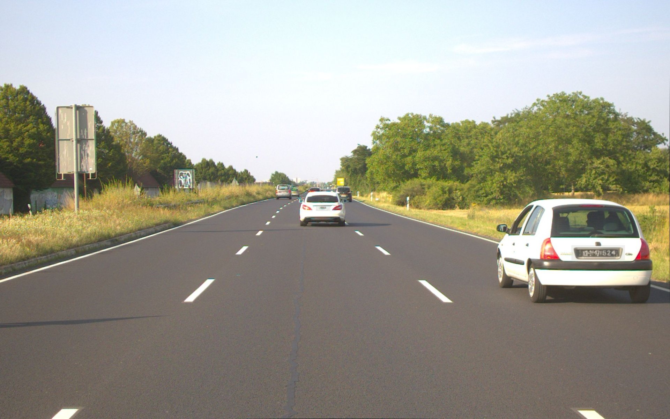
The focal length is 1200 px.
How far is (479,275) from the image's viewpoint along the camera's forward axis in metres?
21.6

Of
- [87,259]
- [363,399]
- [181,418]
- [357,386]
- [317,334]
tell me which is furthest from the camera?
[87,259]

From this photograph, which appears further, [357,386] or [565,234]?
[565,234]

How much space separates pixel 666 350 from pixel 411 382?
3306mm

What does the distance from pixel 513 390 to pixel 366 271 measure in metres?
13.4

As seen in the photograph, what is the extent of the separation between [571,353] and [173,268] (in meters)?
13.1

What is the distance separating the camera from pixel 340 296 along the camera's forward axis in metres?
17.0

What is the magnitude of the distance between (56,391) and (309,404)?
198 cm

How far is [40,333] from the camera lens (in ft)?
42.0

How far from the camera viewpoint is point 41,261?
23.4 metres

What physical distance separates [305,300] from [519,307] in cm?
298

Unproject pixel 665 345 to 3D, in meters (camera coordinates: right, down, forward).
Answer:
(3.34, 1.40, 12.00)

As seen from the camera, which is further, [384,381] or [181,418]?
[384,381]

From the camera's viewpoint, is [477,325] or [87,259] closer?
[477,325]

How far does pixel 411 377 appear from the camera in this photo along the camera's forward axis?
32.5ft

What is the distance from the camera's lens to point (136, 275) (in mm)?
21052

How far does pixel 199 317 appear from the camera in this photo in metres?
14.4

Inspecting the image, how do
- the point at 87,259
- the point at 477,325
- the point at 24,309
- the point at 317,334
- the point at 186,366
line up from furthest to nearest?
the point at 87,259 → the point at 24,309 → the point at 477,325 → the point at 317,334 → the point at 186,366

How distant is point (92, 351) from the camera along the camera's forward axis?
37.7 ft

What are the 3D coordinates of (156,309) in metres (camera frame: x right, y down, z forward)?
(-2.26, 1.33, 15.34)

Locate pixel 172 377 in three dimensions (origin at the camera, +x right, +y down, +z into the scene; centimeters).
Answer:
(-130, 139, 971)

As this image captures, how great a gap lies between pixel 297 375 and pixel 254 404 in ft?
4.11

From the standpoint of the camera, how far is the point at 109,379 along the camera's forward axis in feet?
32.1
